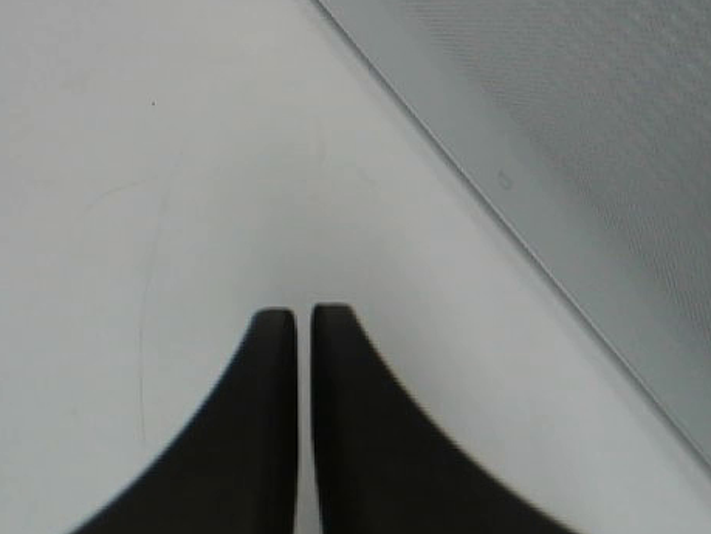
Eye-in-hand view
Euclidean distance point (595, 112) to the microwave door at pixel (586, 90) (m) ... 0.009
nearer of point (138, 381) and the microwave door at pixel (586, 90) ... microwave door at pixel (586, 90)
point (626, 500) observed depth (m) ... 0.342
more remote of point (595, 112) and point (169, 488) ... point (595, 112)
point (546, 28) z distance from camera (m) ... 0.280
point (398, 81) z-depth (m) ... 0.396
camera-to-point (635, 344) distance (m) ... 0.342
